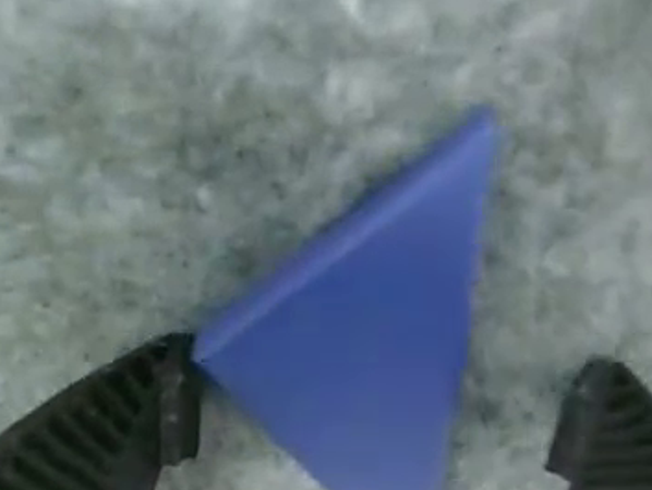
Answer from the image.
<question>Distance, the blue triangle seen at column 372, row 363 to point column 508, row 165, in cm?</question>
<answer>3.3 centimetres.</answer>
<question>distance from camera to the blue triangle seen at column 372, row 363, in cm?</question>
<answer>11.9 centimetres.</answer>
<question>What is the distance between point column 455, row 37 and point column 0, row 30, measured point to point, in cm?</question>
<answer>6.0 centimetres.</answer>
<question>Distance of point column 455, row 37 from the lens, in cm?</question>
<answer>11.0 centimetres.</answer>
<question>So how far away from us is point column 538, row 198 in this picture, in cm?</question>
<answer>11.8 centimetres.</answer>
